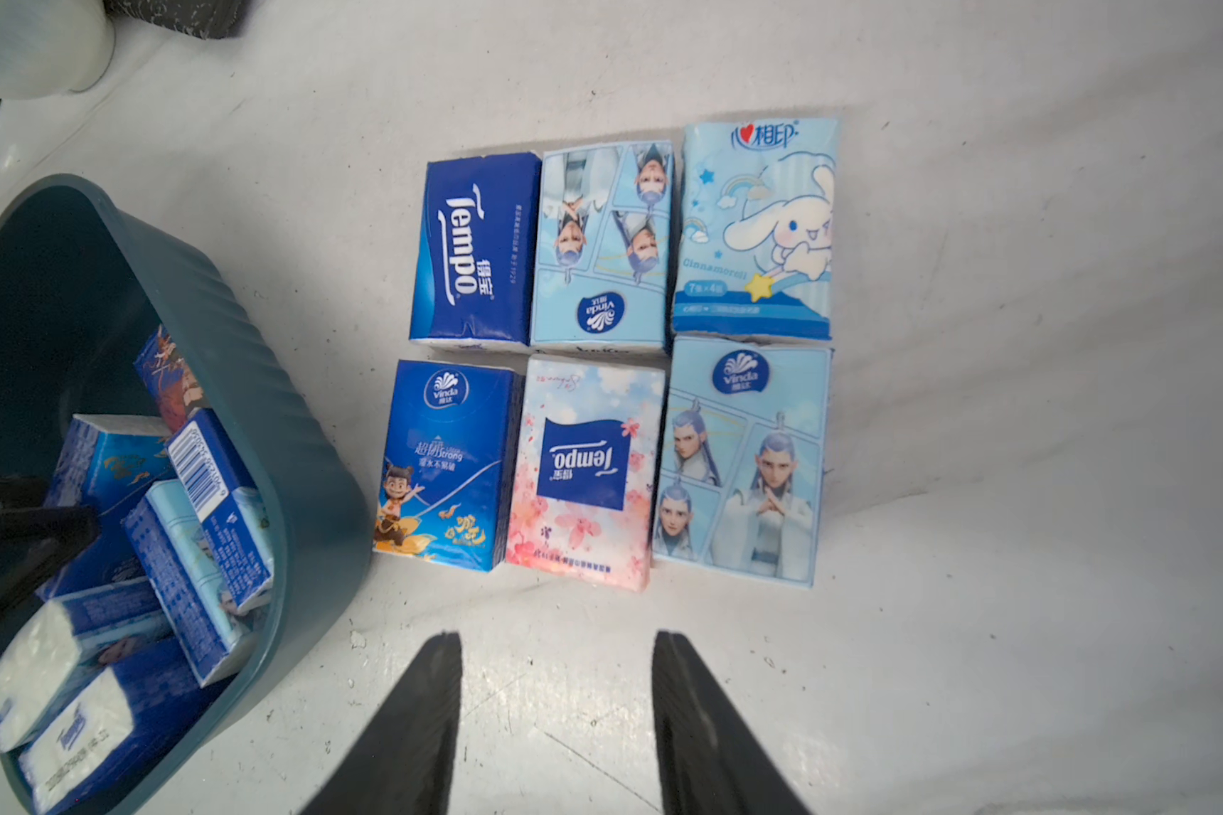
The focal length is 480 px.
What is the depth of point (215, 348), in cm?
20.1
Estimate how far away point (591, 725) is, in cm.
19.0
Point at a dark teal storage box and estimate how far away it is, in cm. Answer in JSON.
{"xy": [74, 279], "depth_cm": 25.7}
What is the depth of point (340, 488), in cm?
20.8
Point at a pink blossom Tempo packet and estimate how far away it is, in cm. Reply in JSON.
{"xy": [591, 407], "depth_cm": 17.5}
